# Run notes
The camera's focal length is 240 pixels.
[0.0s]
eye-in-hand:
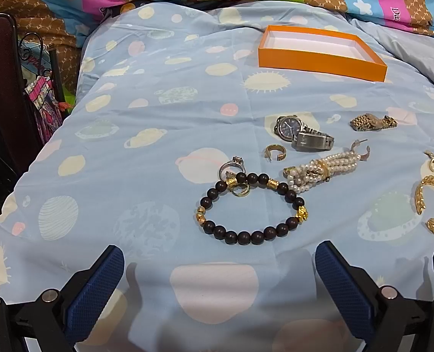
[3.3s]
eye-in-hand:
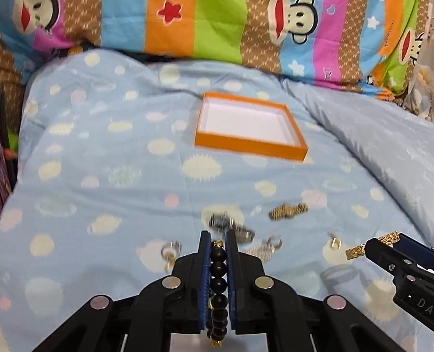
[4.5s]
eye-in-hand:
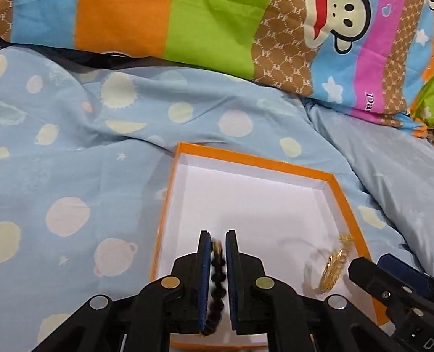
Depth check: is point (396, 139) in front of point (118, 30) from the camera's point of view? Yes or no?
No
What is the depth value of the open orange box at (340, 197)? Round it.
Approximately 27 cm
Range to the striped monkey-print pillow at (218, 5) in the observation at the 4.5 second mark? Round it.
Approximately 29 cm
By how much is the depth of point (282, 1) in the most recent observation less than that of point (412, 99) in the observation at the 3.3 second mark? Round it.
56 cm
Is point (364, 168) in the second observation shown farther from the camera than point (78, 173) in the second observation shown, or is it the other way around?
Point (364, 168) in the second observation shown
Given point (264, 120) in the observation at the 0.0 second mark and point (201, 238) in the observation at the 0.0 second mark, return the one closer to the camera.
Point (201, 238) in the observation at the 0.0 second mark
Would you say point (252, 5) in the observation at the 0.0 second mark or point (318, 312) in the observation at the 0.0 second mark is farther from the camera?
Point (252, 5) in the observation at the 0.0 second mark
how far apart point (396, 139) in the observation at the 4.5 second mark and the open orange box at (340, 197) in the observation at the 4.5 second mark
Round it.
Approximately 43 cm
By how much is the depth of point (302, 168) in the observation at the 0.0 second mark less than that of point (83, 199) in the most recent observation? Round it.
4 cm
